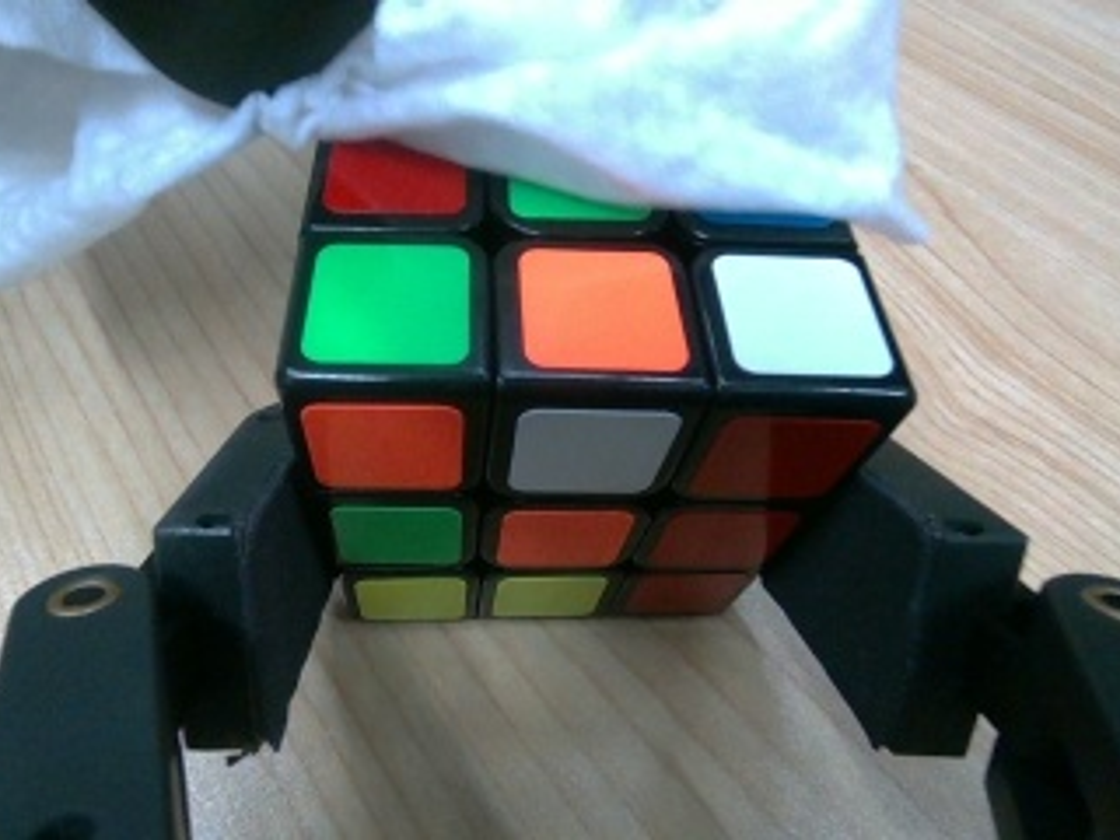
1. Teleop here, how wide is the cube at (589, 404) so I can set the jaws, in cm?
Approximately 5.1 centimeters.
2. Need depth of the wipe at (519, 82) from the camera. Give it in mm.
The depth is 62 millimeters.
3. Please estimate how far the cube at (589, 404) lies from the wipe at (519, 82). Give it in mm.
Somewhere around 27 millimeters.
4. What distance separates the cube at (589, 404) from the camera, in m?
Close to 0.060 meters.
